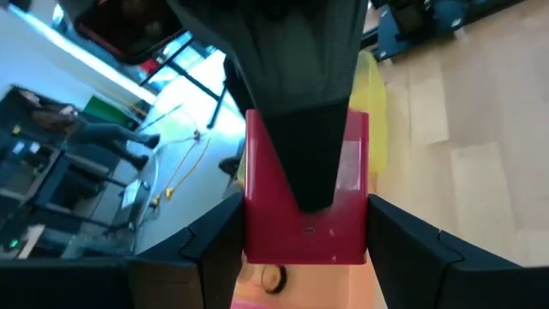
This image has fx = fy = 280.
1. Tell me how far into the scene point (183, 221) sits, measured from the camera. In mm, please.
Close to 2437 mm.
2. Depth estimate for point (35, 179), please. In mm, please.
I'd say 2649 mm.
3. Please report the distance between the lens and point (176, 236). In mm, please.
69 mm or so.
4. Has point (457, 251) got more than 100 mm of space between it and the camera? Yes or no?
No
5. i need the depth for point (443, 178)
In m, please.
0.327 m or so.
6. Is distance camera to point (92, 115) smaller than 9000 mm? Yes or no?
Yes
